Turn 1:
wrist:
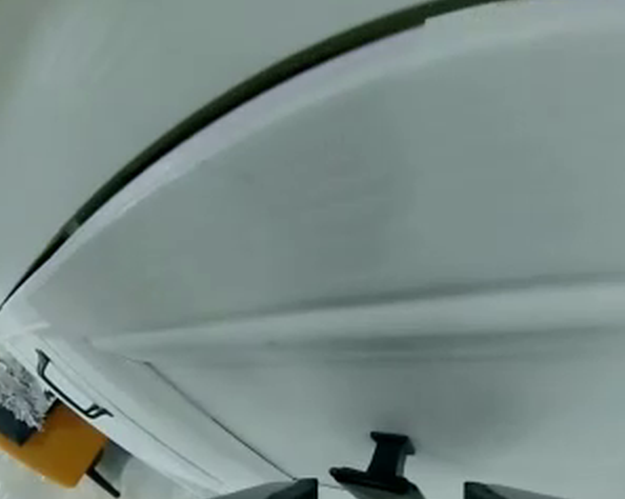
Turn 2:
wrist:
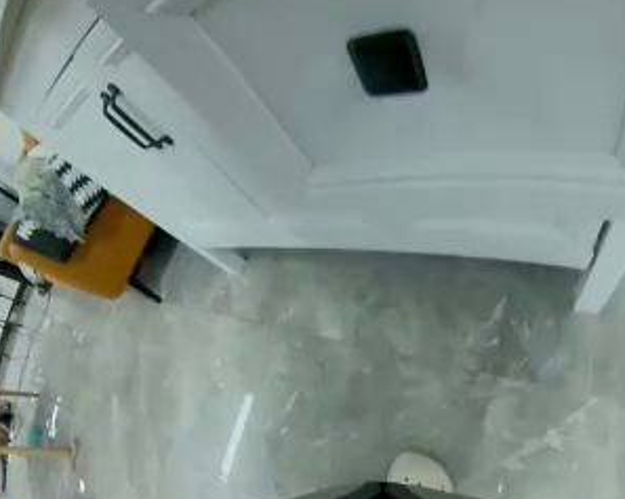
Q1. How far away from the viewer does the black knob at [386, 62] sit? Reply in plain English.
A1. The distance between the camera and the black knob at [386, 62] comes out to 24.4 cm.

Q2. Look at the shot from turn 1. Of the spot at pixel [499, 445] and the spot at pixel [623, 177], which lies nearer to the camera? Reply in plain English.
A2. When the spot at pixel [499, 445] and the spot at pixel [623, 177] are compared by distance to the camera, the closer is the spot at pixel [623, 177].

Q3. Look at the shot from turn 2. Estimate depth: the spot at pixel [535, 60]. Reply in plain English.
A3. From the lens, the spot at pixel [535, 60] is about 19.0 cm away.

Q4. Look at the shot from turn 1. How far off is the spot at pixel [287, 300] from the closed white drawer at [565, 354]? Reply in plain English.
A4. The direct distance between the closed white drawer at [565, 354] and the spot at pixel [287, 300] works out to 6.7 cm.

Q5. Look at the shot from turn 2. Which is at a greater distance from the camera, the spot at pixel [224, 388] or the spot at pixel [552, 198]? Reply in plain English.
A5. Comparing how far the spot at pixel [224, 388] and the spot at pixel [552, 198] are from the camera, the farther is the spot at pixel [224, 388].

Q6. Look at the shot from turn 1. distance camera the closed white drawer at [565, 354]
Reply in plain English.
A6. The estimated depth of the closed white drawer at [565, 354] from the camera is 5.1 cm.

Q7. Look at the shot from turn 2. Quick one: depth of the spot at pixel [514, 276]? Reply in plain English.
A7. Measured from the camera, the spot at pixel [514, 276] is 54.6 cm away.

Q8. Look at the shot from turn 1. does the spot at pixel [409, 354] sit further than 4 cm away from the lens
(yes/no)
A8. Yes.

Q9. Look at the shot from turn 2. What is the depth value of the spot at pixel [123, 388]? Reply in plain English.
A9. From the look of it, the spot at pixel [123, 388] is 112.4 cm from the camera.

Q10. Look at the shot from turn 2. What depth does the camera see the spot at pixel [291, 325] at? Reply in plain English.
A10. From the look of it, the spot at pixel [291, 325] is 78.9 cm from the camera.

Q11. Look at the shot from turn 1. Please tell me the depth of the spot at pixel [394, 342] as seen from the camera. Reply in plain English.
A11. The z-distance from the camera to the spot at pixel [394, 342] is 7.0 cm.

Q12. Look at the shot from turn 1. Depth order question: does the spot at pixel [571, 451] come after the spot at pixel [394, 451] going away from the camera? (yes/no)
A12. No.

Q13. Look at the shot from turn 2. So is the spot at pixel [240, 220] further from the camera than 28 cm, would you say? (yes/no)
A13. Yes.

